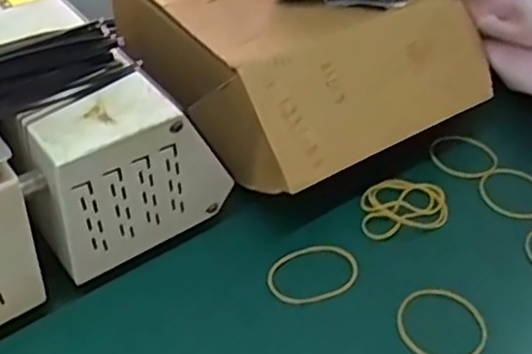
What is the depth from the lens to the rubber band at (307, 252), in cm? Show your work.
Edges: (267, 286), (357, 262)
Actual size parallel to the image plane ≈ 5.2 cm
Size in the image = √((357 - 267)² + (286 - 262)²) = 93 px
Focal length ≈ 650 px
Distance = focal length · actual size / size in the image = 650 · 5.2 / 93 = 36.3 cm
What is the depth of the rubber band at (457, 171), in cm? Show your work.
Edges: (429, 150), (498, 164)
Actual size parallel to the image plane ≈ 4.8 cm
Size in the image = √((498 - 429)² + (164 - 150)²) = 70 px
Distance = focal length · actual size / size in the image = 650 · 4.8 / 70 = 44.6 cm
